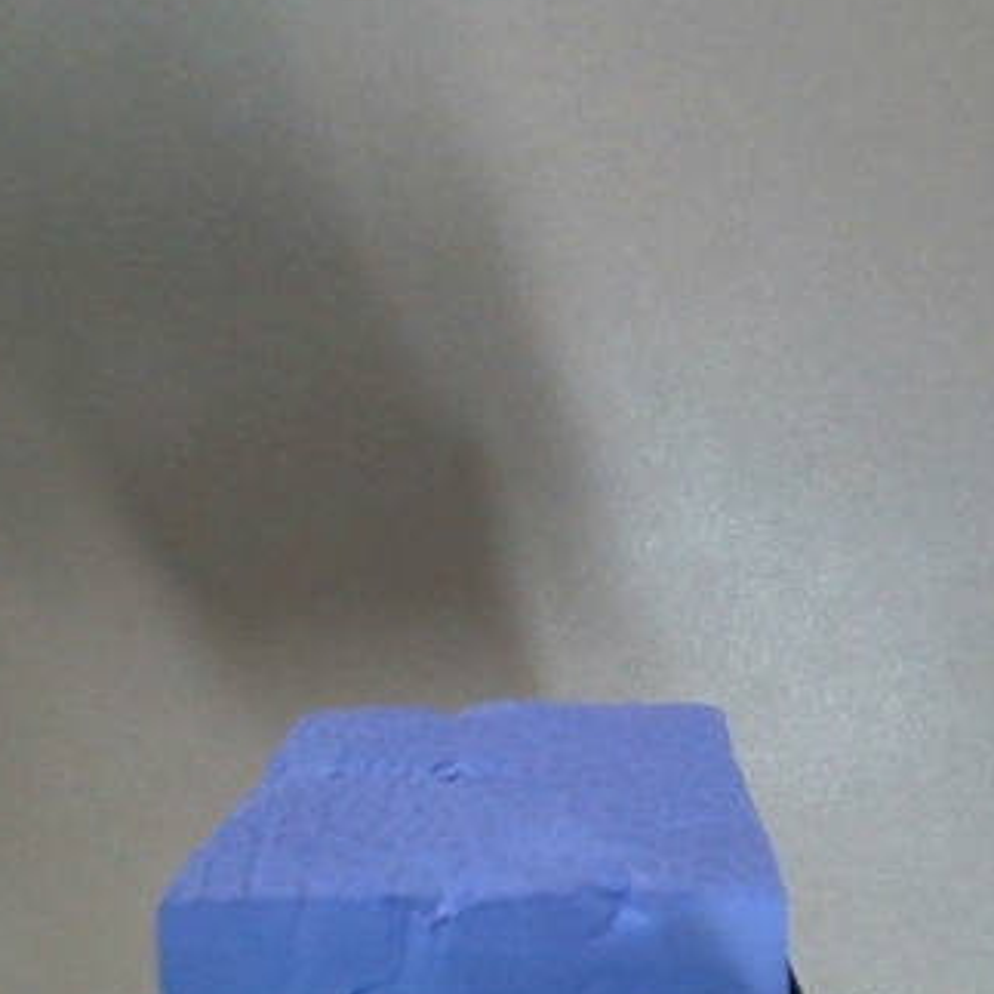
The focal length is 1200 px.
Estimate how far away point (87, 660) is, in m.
0.26
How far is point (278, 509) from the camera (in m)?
0.26
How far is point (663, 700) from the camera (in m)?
0.27
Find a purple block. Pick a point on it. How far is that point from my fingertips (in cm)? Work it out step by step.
Where the fingertips would meet: pixel (510, 930), depth ≈ 16.4 cm
Purple block: pixel (475, 955), depth ≈ 10.7 cm
Forward = object depth - fingertip depth = 10.7 - 16.4 = -5.7 cm
Right of the fingertips ≈ 0.1 cm
Down from the fingertips ≈ -1.8 cm
Distance = √(forward² + right² + down²) = √((-5.7)² + 0.1² + (-1.8)²) = 6.0 cm
